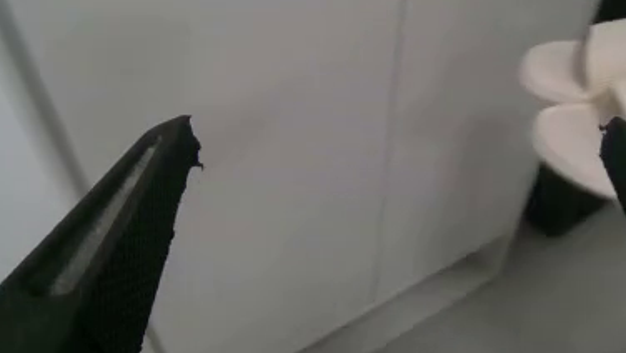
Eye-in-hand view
**For this photo, is the point at 412,167 or the cabinet at 258,47 closer to the camera?**
The cabinet at 258,47.

**Estimate depth: the point at 357,142. Answer in cm.**
34.3 centimetres.

**How far does the point at 470,27 lie from the point of view of this shot? Answer in cm.**
34.1 centimetres.

